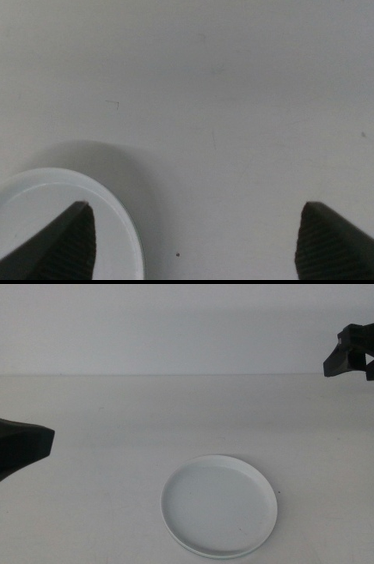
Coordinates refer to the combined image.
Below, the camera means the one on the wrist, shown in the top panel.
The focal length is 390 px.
Query: If we only count the gripper's forward direction, how far is the bowl at pixel (12, 220) from the fingertips?
a: 152 millimetres b: 225 millimetres c: 103 millimetres d: 70 millimetres
Result: b: 225 millimetres
Query: teleop check: sideways distance from claw to the bowl at pixel (12, 220)?
a: left 166 millimetres b: right 166 millimetres
Result: a: left 166 millimetres
